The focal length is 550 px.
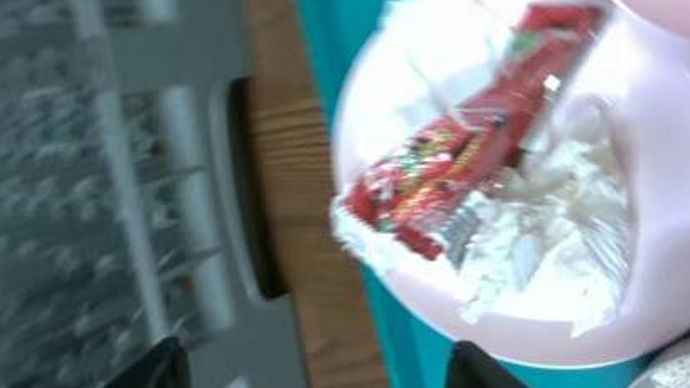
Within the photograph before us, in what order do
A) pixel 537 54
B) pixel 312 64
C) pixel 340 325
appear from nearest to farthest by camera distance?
pixel 537 54 → pixel 312 64 → pixel 340 325

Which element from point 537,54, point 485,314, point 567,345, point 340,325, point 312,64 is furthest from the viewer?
point 340,325

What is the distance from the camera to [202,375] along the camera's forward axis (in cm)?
33.0

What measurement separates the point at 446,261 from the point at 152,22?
0.21 metres

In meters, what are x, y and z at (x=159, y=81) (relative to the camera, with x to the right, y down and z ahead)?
(-0.104, -0.063, 0.299)

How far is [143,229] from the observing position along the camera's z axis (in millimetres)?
295

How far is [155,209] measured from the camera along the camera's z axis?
0.993ft

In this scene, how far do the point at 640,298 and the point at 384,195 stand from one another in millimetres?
121

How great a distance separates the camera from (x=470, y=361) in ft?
0.28

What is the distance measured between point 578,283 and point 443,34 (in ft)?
0.43

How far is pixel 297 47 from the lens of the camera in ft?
1.08

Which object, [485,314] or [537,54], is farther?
[485,314]

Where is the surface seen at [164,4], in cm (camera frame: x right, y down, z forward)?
(-10.2, -10.7, 29.8)

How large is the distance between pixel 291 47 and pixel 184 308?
16.9 cm

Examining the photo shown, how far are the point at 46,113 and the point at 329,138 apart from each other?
0.952ft

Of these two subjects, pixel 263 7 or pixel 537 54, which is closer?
pixel 537 54

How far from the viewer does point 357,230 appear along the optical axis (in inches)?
11.91

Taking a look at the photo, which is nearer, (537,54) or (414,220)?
(537,54)

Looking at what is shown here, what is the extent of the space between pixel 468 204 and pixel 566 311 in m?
0.07

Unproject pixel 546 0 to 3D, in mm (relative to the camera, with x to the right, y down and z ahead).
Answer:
(82, -79, 224)

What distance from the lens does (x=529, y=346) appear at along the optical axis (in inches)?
10.96

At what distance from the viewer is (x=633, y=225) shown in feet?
0.80

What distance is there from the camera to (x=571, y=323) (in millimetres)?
271
